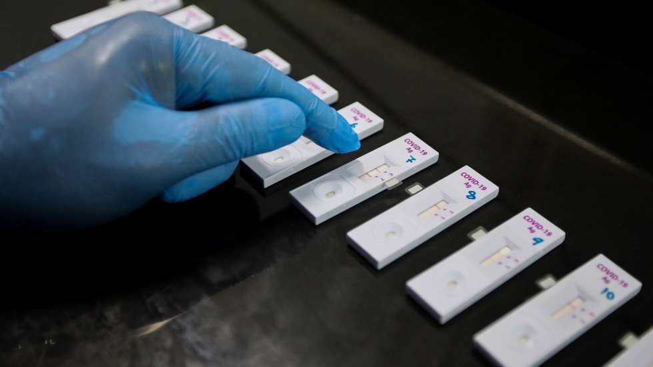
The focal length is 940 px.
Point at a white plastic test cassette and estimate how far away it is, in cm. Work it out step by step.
Position in the image: (484, 265)
Edges: (419, 302), (552, 224)
Span in pixels = sqrt((552 - 419)^2 + (302 - 224)^2) = 154 px
Actual span ≈ 6.0 cm
Depth = focal length * actual span / span in pixels = 940 * 6.0 / 154 = 36.6 cm
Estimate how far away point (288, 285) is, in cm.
36.6
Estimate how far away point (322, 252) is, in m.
0.378
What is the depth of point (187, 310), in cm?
35.8
